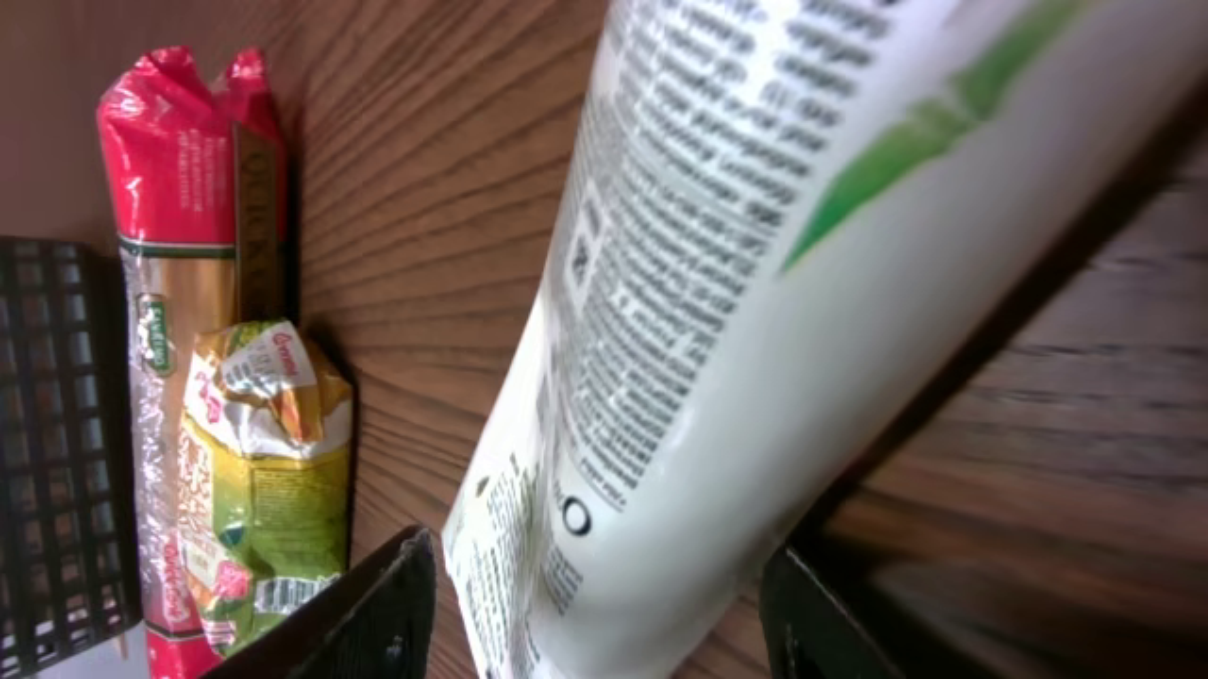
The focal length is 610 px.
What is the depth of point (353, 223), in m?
0.202
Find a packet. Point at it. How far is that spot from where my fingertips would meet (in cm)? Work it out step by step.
Where the fingertips would meet: pixel (597, 561), depth ≈ 9.5 cm
Packet: pixel (267, 423), depth ≈ 20.0 cm
Forward = object depth − fingertip depth = 20.0 − 9.5 = 10.5 cm
Right of the fingertips ≈ -10.9 cm
Down from the fingertips ≈ -0.6 cm
Distance = √(forward² + right² + down²) = √(10.5² + (-10.9)² + (-0.6)²) = 15.1 cm
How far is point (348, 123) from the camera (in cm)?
19.6
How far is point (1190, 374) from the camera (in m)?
0.063
